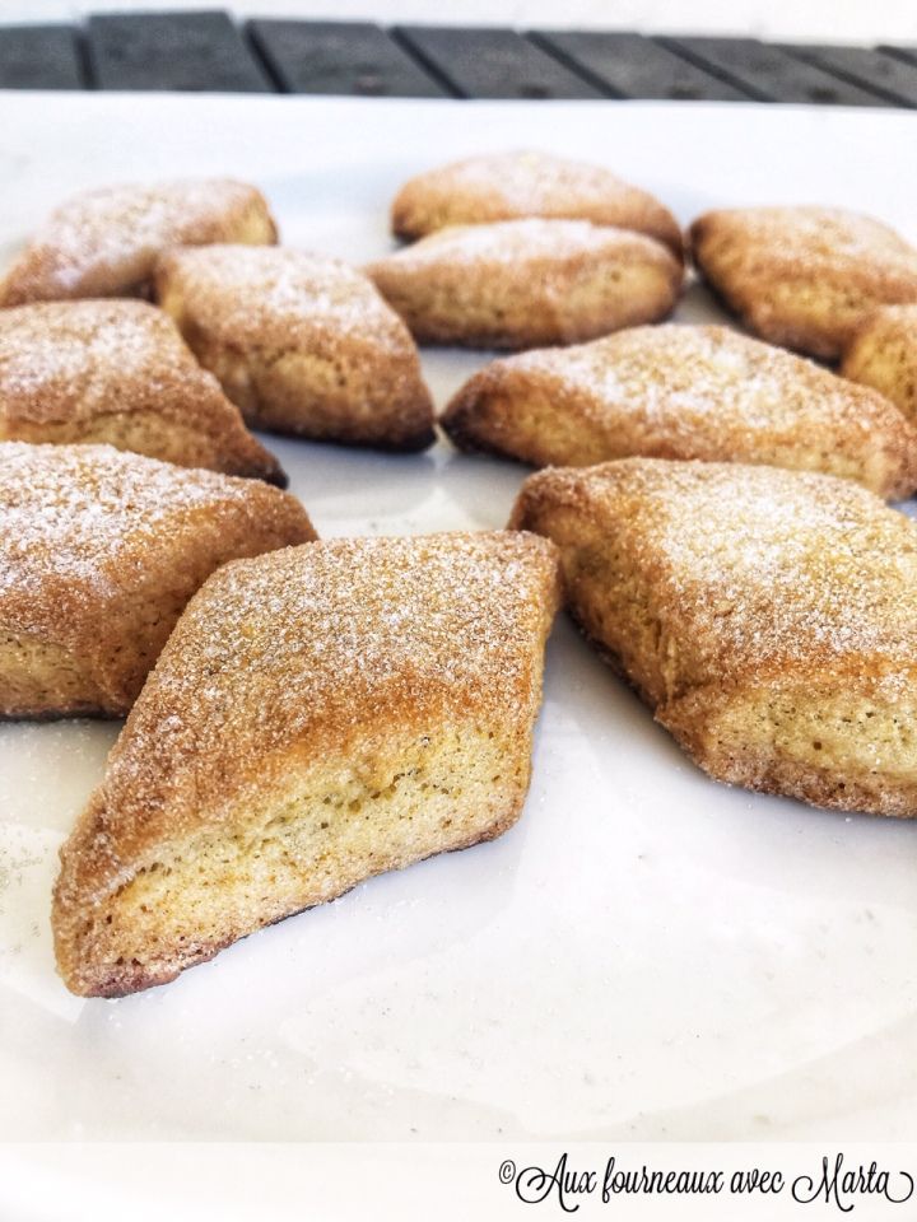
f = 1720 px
Operator: In this picture, how far from the camera is the baked pastry at (306, 746)?
A) 6.8 inches B) 14.6 inches
Robot: A) 6.8 inches
